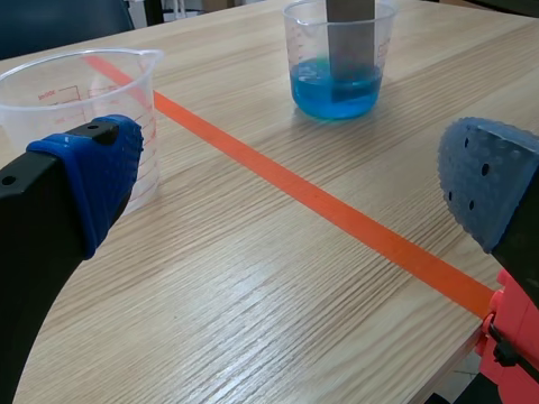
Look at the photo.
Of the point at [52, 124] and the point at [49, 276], the point at [49, 276] is higher.
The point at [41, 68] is 8 cm above the work surface.
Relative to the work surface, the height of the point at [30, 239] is 12 cm.
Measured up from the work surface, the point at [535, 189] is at 12 cm.
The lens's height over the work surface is 17 cm.
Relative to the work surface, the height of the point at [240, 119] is 0 cm.
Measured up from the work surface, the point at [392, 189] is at 0 cm.
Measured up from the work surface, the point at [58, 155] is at 13 cm.
